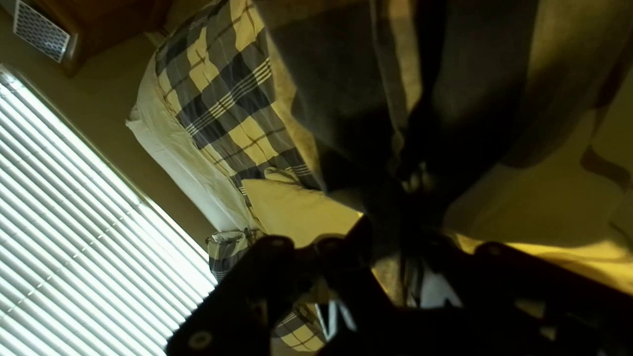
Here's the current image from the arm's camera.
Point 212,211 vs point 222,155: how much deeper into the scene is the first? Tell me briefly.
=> About 35 cm further away.
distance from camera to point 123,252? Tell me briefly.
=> About 168 cm from the camera.
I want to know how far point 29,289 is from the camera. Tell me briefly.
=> Roughly 148 cm.
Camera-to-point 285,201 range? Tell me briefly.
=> Depth: 121 cm.
